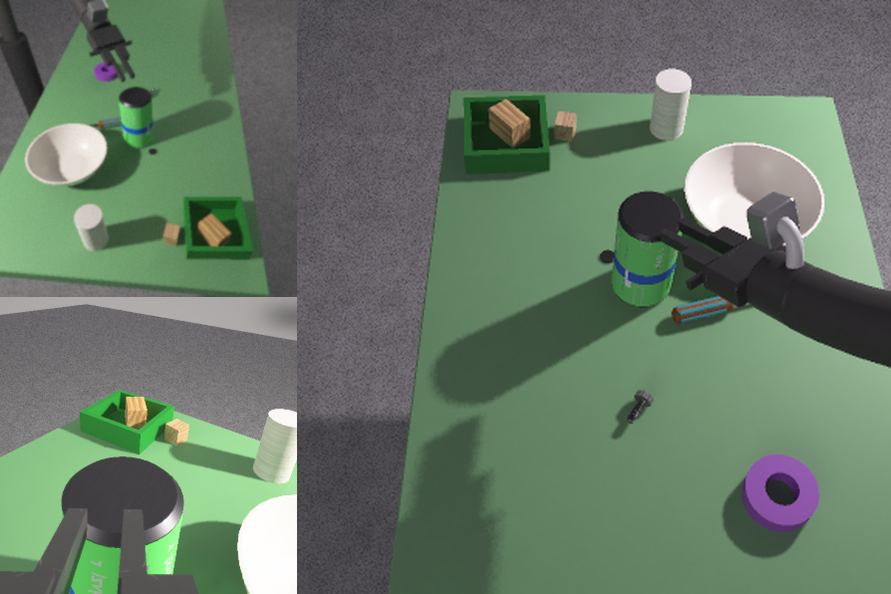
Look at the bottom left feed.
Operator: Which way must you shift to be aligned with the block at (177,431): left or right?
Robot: Right.
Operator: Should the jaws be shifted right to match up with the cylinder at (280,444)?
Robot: Yes.
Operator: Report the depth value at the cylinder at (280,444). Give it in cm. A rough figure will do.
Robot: 33 cm.
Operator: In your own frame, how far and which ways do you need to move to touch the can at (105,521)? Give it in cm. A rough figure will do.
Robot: 0 cm to the left, 1 cm down, 2 cm forward.
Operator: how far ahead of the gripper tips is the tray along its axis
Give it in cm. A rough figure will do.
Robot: 27 cm.
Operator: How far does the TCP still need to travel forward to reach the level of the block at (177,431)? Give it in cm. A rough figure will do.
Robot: 29 cm.
